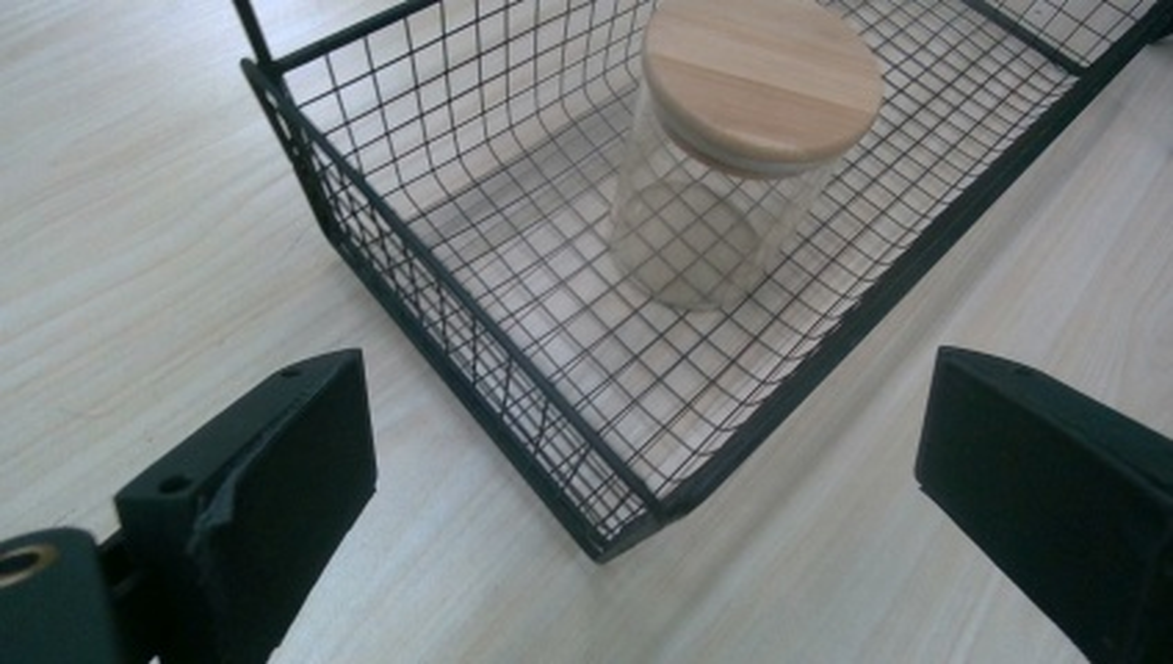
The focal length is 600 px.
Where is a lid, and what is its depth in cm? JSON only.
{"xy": [759, 65], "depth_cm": 16.1}
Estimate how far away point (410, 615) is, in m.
0.172
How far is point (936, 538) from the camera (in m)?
0.201
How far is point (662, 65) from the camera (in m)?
0.157
